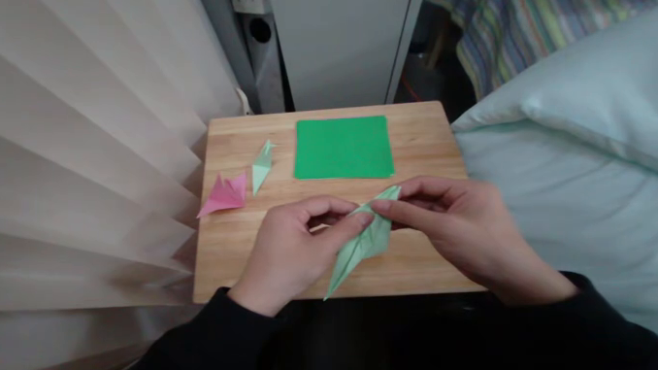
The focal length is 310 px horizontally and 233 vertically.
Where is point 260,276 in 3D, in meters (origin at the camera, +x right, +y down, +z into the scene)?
(-0.047, 0.084, 0.202)

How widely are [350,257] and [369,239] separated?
0.025 meters

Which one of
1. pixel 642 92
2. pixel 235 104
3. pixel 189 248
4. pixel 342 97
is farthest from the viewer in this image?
pixel 342 97

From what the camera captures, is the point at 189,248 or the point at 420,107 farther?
the point at 420,107

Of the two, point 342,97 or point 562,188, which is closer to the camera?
point 562,188

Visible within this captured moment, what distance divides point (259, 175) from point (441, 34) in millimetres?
1023

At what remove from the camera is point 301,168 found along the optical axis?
0.487 metres

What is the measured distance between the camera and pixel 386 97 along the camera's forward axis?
2.709ft

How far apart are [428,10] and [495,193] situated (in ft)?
3.981

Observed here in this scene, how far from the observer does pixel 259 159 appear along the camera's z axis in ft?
1.608

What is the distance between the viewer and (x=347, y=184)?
466 millimetres

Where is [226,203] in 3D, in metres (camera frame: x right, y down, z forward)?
(-0.149, 0.035, 0.433)

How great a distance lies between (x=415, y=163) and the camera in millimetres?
495

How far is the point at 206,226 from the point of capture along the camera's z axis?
0.425 metres

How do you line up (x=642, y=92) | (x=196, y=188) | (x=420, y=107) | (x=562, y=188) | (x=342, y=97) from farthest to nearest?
(x=342, y=97), (x=420, y=107), (x=196, y=188), (x=562, y=188), (x=642, y=92)

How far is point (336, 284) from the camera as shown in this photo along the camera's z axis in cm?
24.5

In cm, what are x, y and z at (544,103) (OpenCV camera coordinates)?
(24.5, -12.2, 38.6)

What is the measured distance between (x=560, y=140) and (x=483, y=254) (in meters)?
0.328

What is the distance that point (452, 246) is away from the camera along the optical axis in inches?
8.16

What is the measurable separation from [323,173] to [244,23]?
572mm

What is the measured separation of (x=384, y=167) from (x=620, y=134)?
0.257 meters

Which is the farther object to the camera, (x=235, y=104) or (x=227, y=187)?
(x=235, y=104)

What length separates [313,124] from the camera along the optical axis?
53.3 centimetres
